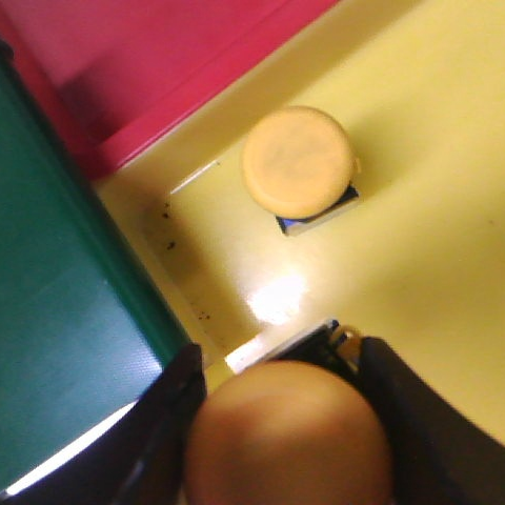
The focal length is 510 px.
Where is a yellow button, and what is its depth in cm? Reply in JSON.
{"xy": [297, 153], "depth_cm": 16.6}
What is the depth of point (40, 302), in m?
0.18
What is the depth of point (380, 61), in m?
0.24
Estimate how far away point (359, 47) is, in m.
0.24
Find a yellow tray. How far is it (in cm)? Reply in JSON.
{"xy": [472, 257], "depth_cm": 22.3}
